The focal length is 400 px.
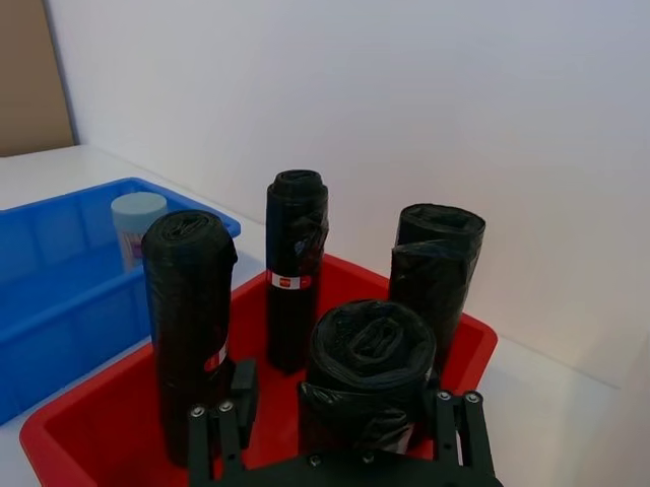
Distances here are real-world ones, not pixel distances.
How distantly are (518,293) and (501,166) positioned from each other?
0.395 ft

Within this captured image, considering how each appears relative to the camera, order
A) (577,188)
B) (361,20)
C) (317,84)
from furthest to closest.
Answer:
(317,84) > (361,20) > (577,188)

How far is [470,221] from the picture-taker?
220 millimetres

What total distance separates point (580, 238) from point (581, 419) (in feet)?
0.477

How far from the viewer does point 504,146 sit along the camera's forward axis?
329 millimetres

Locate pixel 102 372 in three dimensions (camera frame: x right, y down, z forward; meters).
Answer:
(-0.126, 0.073, 0.225)

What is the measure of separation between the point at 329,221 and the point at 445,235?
27.3 centimetres

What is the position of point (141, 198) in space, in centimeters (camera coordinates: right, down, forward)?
(-17.7, -4.5, 38.8)

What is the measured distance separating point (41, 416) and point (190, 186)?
452mm

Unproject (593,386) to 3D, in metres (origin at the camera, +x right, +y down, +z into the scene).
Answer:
(0.236, 0.125, 0.347)

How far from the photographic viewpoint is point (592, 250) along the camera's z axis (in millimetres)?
319

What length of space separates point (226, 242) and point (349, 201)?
0.273 meters

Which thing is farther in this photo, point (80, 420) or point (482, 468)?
point (80, 420)

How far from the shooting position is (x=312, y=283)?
287mm

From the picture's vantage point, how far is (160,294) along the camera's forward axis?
0.182 m

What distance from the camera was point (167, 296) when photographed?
181 millimetres

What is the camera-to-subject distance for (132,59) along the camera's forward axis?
0.574 m

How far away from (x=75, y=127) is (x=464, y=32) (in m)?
0.719

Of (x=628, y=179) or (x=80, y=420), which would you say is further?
(x=628, y=179)

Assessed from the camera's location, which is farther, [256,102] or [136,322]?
[256,102]

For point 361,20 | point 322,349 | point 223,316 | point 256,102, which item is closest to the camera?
point 322,349

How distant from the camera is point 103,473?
9.20 inches

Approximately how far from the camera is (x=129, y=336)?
0.329m
